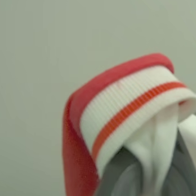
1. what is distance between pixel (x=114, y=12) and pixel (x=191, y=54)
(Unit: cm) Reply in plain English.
It's about 36.5 cm.
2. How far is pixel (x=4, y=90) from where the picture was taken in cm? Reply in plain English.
Close to 56.9 cm.
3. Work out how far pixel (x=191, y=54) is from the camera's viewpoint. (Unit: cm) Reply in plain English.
About 89.3 cm from the camera.
